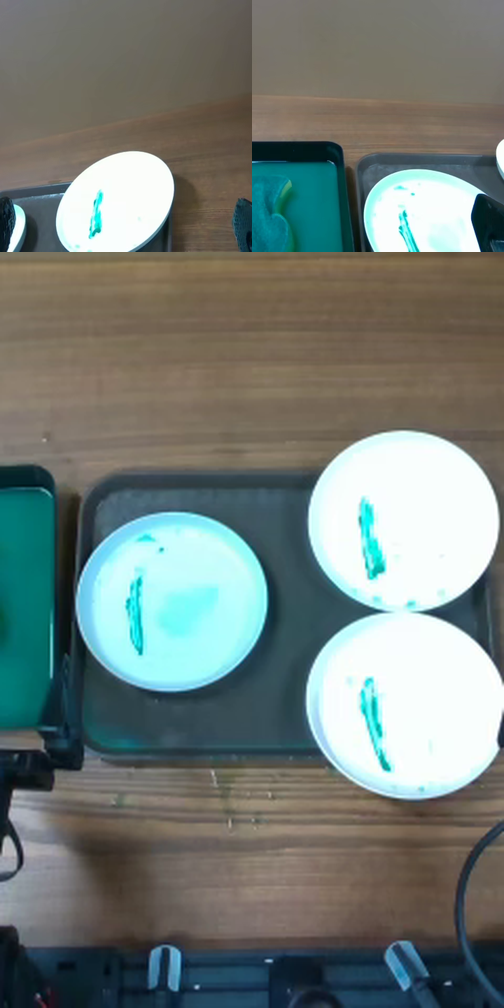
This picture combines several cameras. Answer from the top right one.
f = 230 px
Need to align with the smeared plate @ x=436, y=209: what's my horizontal and vertical correction, in centimetres?

right by 10.3 cm; down by 16.3 cm

Compute the distance along the gripper's forward axis from the finger tips to the smeared plate @ x=436, y=209. Measure in centimetres.

around 15.5 cm

